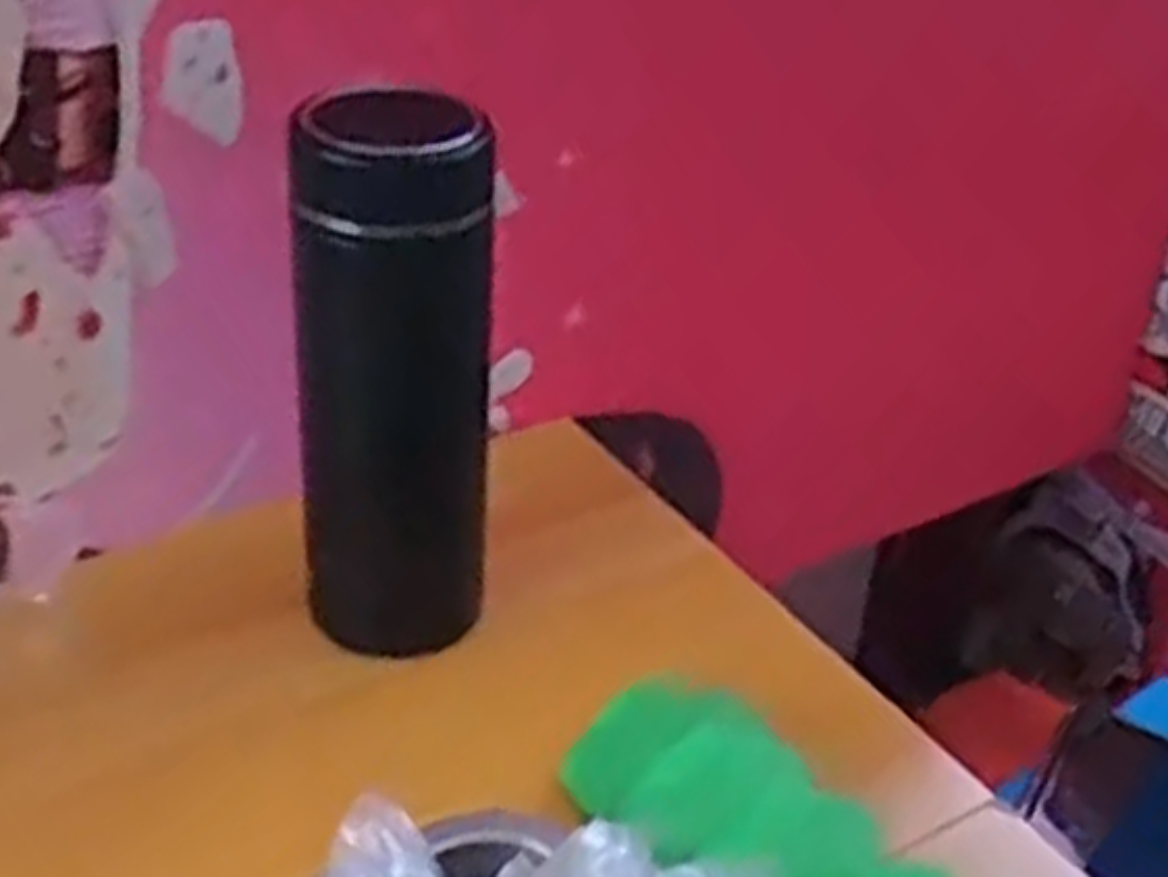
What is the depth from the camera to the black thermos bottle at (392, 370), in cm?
57.6
